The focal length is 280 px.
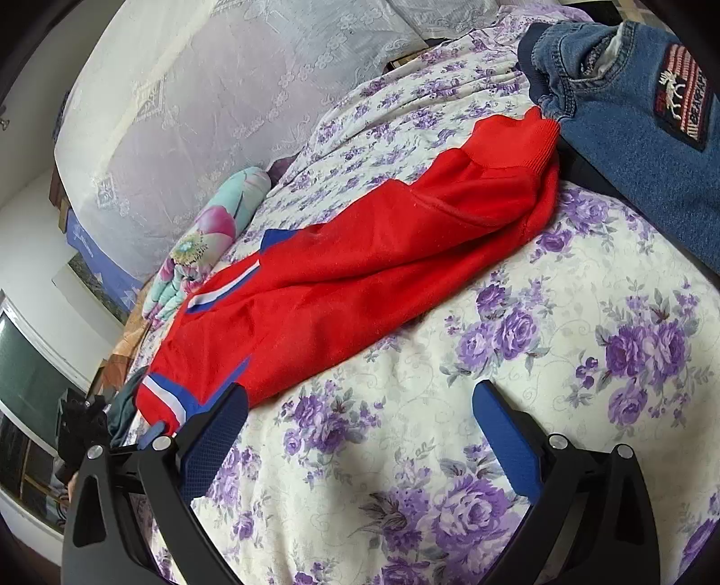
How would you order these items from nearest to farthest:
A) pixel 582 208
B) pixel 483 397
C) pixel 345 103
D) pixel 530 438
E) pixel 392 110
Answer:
1. pixel 530 438
2. pixel 483 397
3. pixel 582 208
4. pixel 392 110
5. pixel 345 103

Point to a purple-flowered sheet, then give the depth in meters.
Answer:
(563,360), 0.085 meters

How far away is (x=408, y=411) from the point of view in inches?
4.58

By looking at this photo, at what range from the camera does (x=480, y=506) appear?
0.240ft

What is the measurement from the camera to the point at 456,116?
31.6cm

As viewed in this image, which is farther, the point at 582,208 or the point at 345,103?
the point at 345,103

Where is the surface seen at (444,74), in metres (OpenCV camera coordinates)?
(0.164, -0.457, 0.385)

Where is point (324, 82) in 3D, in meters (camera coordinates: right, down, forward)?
(-0.093, -0.557, 0.518)

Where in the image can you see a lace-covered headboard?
(225,90)

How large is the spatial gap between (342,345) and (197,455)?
9.9cm

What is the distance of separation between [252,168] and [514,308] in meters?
0.835

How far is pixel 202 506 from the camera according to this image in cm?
13.3

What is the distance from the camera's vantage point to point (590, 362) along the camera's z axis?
7.7 cm

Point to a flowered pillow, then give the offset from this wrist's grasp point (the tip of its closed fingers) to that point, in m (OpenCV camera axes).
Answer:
[212, 230], offset (-0.337, -0.208, 0.412)

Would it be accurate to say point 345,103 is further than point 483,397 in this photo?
Yes

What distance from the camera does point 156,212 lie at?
31.84 inches

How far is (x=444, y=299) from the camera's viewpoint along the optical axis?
0.144 metres

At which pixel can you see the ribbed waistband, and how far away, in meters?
(509,144), 0.135 meters

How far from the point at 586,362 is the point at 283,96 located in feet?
2.660

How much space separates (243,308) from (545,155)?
0.264 metres

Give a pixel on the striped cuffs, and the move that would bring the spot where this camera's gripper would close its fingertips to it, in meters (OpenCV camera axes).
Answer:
[167,401], offset (-0.253, 0.086, 0.148)

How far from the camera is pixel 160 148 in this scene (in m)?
0.633
